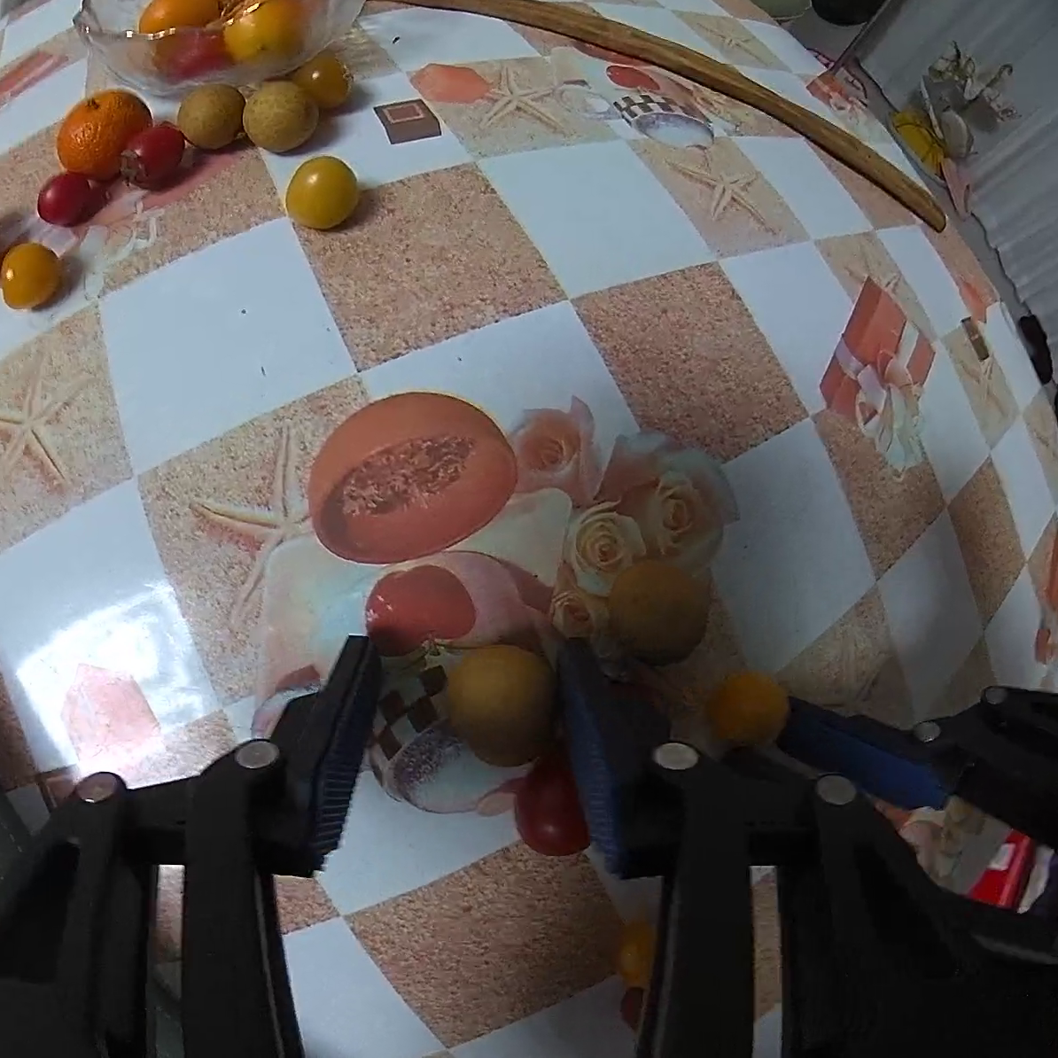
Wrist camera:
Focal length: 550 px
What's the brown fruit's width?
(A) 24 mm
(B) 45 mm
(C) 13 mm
(A)
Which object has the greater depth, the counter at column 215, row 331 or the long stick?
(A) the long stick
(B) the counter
(A)
